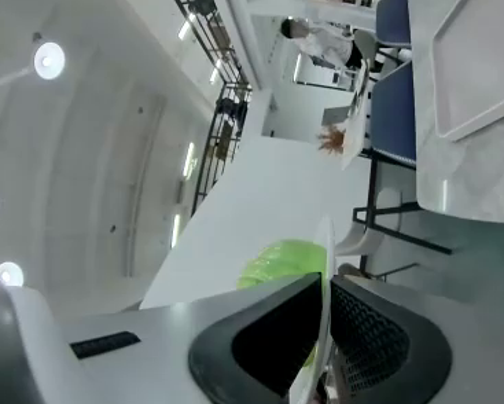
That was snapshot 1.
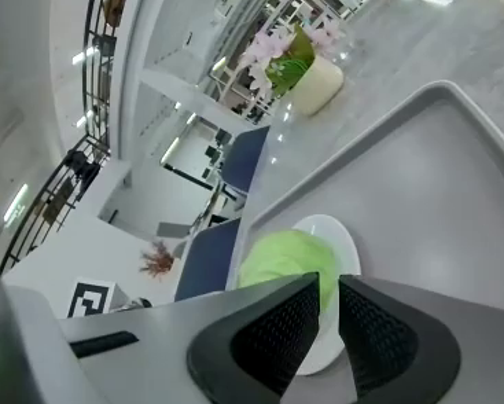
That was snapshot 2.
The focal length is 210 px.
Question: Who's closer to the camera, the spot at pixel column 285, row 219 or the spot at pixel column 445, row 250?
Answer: The spot at pixel column 445, row 250.

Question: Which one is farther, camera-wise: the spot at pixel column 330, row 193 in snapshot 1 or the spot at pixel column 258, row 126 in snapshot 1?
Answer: The spot at pixel column 258, row 126 in snapshot 1.

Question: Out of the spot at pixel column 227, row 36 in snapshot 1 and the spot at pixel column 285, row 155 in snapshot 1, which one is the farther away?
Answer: The spot at pixel column 227, row 36 in snapshot 1.

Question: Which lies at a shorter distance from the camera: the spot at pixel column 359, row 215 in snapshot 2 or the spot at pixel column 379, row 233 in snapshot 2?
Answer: The spot at pixel column 379, row 233 in snapshot 2.

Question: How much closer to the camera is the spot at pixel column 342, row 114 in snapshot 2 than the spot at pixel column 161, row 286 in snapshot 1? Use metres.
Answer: 3.3 m.

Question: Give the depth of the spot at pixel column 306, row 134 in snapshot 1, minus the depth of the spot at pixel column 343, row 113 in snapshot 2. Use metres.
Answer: 5.3 m.

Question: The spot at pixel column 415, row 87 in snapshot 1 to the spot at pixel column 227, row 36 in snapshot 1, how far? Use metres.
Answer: 4.7 m.

